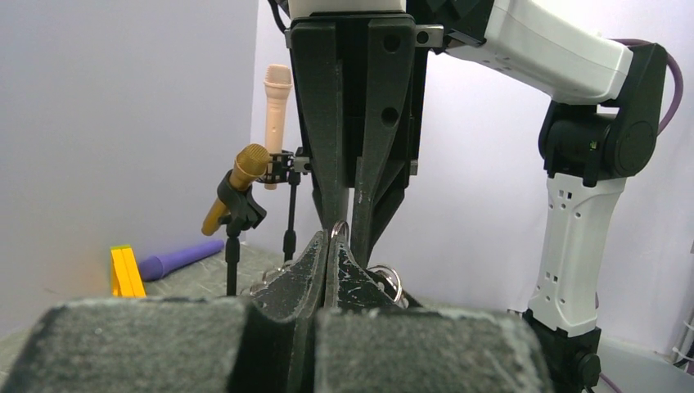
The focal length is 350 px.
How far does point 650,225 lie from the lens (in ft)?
2.111

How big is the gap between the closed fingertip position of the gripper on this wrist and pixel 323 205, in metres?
0.024

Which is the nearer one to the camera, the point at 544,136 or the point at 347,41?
the point at 347,41

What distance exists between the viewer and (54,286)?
0.580 meters

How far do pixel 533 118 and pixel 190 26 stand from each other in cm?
71.4

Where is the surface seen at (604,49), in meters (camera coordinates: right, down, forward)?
(0.243, -0.140, 0.328)

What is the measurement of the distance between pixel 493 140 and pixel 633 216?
0.288m

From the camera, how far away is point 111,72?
0.599 m

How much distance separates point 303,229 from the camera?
0.946 m

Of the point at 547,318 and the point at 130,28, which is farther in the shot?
the point at 130,28

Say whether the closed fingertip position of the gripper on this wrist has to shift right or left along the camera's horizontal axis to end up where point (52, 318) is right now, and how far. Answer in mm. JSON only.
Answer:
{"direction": "left", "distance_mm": 22}

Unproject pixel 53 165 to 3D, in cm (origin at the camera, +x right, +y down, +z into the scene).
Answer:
(-45.8, -5.2, 54.7)

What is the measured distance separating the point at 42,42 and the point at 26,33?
0.74 inches

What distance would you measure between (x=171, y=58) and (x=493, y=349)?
0.812m

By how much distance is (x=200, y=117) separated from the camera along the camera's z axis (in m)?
0.795

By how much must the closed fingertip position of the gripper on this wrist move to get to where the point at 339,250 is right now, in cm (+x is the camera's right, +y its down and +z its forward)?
(0.4, 0.0, -3.1)

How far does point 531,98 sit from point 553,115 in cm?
32.2

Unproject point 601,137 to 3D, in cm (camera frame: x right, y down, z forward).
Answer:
(25.9, -6.2, 35.4)

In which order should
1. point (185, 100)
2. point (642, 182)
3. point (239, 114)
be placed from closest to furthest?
point (642, 182), point (185, 100), point (239, 114)

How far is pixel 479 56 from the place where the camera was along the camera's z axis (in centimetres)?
30.7

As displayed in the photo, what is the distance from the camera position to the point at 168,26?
677mm

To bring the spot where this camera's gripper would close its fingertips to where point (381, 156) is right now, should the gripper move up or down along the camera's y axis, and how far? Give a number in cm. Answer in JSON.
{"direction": "up", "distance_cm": 3.7}

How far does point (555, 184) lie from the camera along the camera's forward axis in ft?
1.324

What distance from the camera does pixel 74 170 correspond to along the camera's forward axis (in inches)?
22.62

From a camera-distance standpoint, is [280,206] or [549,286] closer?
[549,286]

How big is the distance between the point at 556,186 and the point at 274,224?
0.733 m

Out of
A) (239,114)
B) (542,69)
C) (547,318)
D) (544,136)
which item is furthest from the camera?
(239,114)
